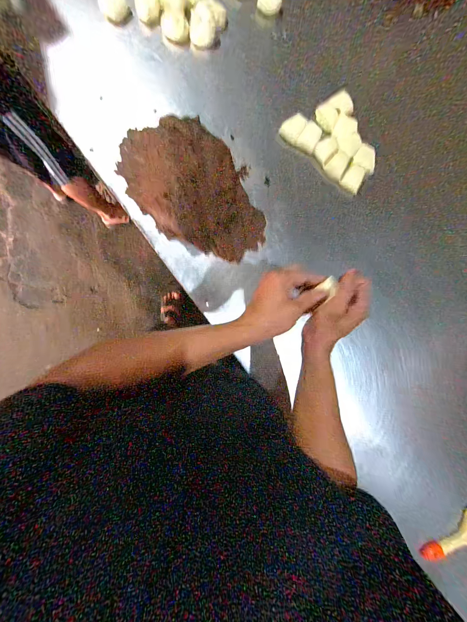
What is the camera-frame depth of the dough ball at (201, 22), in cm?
57.7
